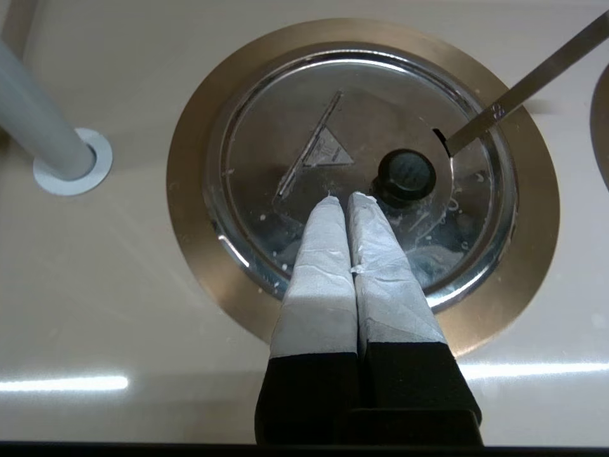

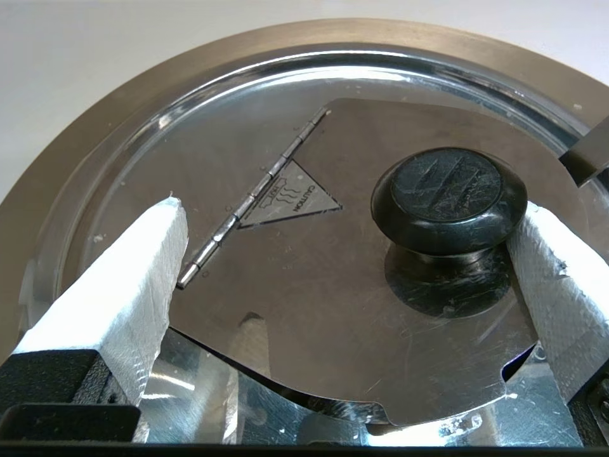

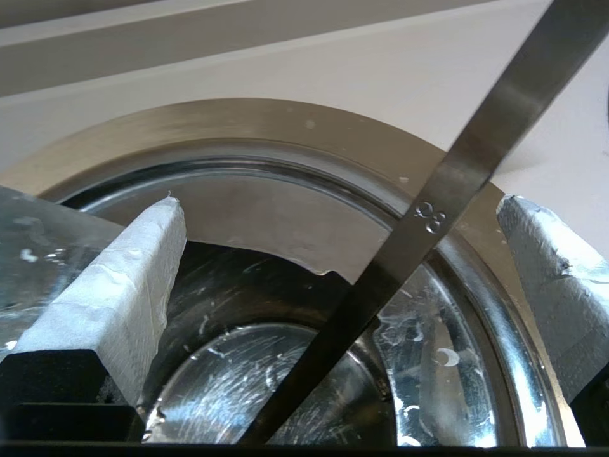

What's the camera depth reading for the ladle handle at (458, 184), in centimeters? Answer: About 12.3 cm from the camera.
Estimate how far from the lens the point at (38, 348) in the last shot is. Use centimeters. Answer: The camera is 7.8 cm from the point at (38, 348) in the last shot.
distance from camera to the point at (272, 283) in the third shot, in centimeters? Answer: Around 17.0 cm.
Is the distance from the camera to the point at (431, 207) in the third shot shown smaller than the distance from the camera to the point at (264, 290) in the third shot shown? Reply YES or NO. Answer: YES.
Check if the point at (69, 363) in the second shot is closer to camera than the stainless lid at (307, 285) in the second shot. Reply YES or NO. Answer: YES.
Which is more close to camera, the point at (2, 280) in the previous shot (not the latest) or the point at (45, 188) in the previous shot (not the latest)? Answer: The point at (2, 280) in the previous shot (not the latest) is the nearer one.
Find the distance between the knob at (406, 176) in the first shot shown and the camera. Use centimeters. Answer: Estimated at 30.7 cm.
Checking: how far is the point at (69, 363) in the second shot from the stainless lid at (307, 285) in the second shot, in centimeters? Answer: My estimate is 8.8 cm.
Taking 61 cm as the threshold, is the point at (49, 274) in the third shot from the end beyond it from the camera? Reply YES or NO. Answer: NO.
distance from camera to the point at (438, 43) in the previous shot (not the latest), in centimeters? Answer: I'd say 22.9 cm.
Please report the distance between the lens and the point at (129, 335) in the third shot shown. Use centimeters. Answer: Close to 9.1 cm.
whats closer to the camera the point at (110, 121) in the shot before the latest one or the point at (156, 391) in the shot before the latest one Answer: I'd say the point at (156, 391) in the shot before the latest one.
